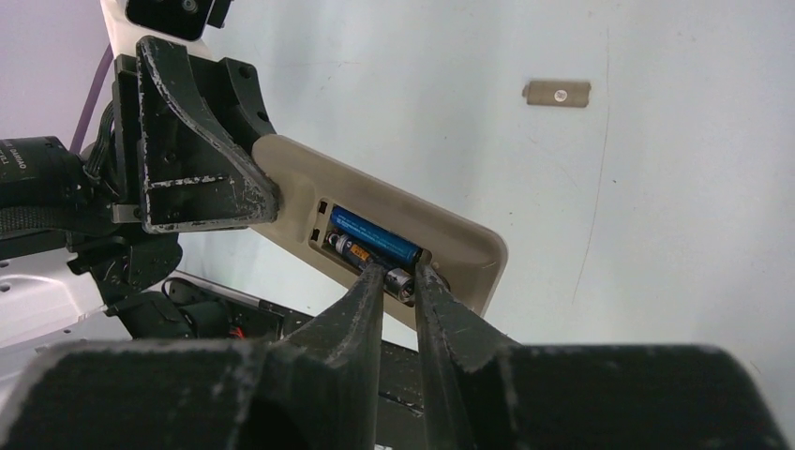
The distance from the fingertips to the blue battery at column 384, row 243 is 14 mm.
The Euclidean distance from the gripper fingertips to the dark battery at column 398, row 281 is 4 mm.
